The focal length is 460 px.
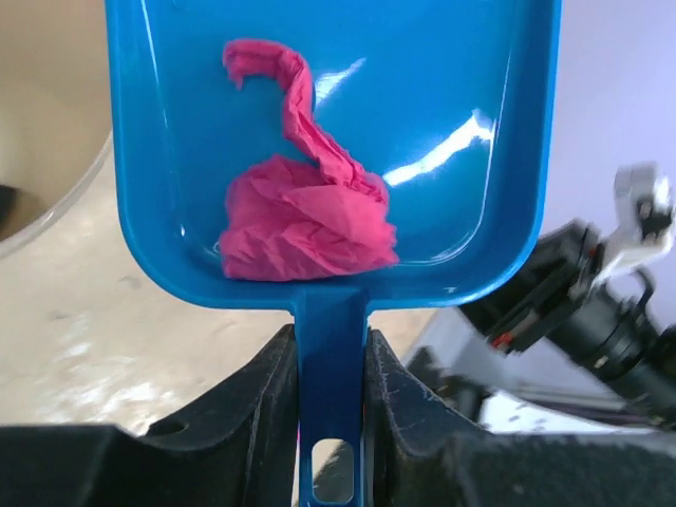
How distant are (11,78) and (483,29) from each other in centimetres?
43.8

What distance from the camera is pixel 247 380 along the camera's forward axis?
0.094 metres

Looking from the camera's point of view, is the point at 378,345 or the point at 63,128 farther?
the point at 63,128

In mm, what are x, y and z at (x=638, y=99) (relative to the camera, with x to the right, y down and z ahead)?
(369, -188, 537)

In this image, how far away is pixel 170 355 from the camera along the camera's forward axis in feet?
1.578

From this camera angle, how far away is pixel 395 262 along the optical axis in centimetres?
13.2

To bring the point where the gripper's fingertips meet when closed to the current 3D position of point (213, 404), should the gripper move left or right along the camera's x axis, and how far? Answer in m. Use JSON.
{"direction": "left", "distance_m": 0.021}

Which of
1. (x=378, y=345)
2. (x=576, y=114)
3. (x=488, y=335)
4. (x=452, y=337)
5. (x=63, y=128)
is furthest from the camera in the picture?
(x=452, y=337)

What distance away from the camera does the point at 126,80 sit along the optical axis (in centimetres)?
12.3

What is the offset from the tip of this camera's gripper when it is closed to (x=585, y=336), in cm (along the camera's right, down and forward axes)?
(17.0, 3.1, 15.1)

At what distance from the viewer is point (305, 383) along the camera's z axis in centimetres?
12.5

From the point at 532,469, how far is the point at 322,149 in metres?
0.115

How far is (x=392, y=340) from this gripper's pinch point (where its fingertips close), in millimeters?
594

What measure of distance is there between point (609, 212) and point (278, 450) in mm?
672

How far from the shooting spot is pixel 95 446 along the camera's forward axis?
0.036 m

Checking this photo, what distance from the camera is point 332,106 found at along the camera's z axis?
0.138 m

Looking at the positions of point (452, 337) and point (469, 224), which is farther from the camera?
point (452, 337)

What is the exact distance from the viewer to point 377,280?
137 millimetres

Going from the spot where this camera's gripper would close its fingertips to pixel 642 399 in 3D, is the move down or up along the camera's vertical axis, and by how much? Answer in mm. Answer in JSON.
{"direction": "down", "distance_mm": 74}

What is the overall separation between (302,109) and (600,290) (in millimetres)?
259

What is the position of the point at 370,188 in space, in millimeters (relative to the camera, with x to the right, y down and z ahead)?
(10, -20, 137)

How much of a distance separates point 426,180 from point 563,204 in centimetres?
61.0

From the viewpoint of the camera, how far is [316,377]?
0.411ft

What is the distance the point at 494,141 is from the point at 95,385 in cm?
43.1

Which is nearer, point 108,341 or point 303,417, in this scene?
point 303,417

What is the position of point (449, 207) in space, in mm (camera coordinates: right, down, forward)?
(35, -14, 142)

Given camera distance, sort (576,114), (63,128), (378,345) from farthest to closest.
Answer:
(576,114) → (63,128) → (378,345)
